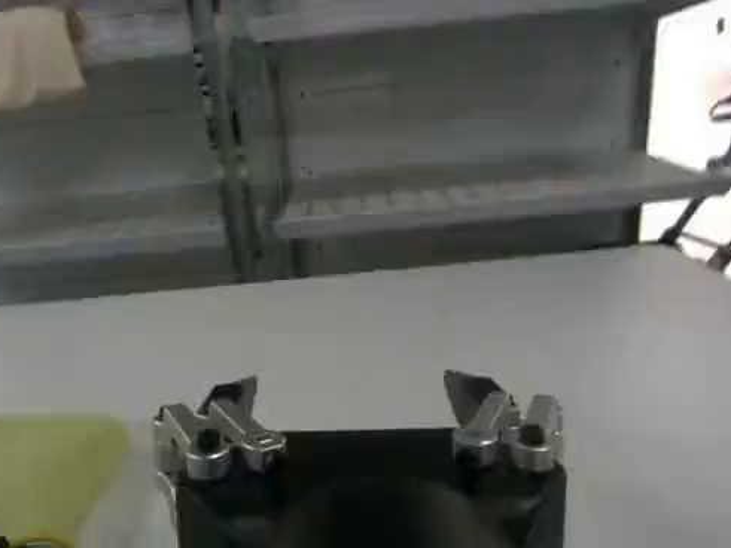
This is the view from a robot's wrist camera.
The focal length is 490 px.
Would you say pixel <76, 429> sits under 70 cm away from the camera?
yes

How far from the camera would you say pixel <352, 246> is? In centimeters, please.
Pixel <352, 246> sits about 137.8 cm away.

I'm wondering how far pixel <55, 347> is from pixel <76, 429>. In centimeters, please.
My estimate is 14.6 cm.

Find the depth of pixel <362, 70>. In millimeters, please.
The camera is 1243 mm from pixel <362, 70>.

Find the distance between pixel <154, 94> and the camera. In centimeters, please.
123.9 cm from the camera.

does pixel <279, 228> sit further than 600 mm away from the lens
yes

